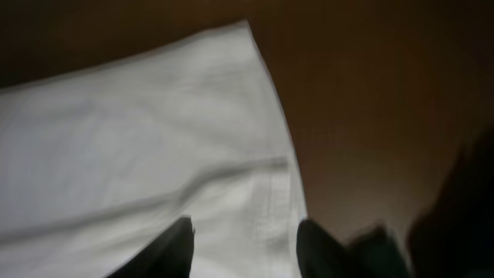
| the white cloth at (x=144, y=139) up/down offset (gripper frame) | down 1.5 inches |
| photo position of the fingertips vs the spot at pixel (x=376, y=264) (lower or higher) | higher |
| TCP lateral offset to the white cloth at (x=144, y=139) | left 4.1 inches |
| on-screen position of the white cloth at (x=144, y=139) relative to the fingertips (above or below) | above |
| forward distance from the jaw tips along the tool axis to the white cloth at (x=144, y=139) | 6.4 inches |
